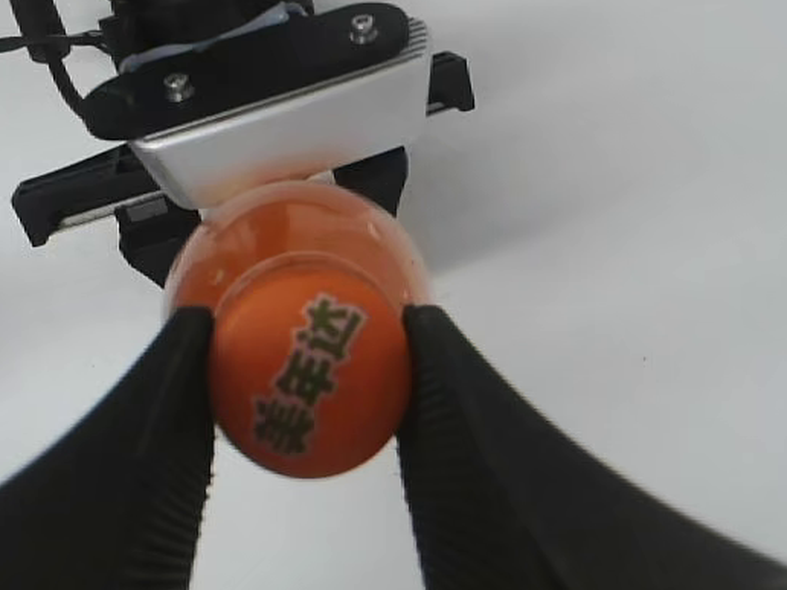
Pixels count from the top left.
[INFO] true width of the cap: 29 mm
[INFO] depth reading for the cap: 104 mm
